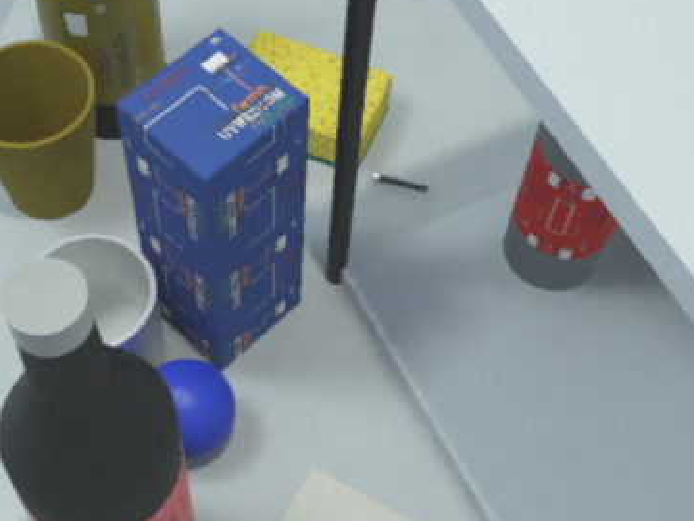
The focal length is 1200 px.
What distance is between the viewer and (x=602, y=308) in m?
0.740

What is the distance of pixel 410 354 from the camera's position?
71.7 centimetres

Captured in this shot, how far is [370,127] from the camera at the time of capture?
78.6 cm

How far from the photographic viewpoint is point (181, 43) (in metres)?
0.850

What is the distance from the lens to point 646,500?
68.1 centimetres

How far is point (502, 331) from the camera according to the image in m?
0.729

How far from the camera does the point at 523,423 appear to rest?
2.295ft
